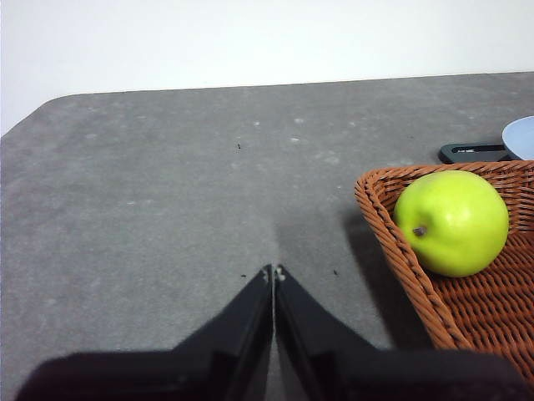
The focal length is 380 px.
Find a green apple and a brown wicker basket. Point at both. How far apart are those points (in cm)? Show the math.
Green apple: at (450, 222), depth: about 23.6 cm
Brown wicker basket: at (476, 310), depth: about 25.2 cm
Offset in the image plane: about 6.4 cm
Depth offset = 25.2 - 23.6 = 1.6 cm
Distance = sqrt(offset in the image plane^2 + depth offset^2) = sqrt(6.4^2 + 1.6^2) = 6.6 cm
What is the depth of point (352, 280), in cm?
29.7
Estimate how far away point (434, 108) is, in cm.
61.9
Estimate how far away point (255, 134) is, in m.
0.544
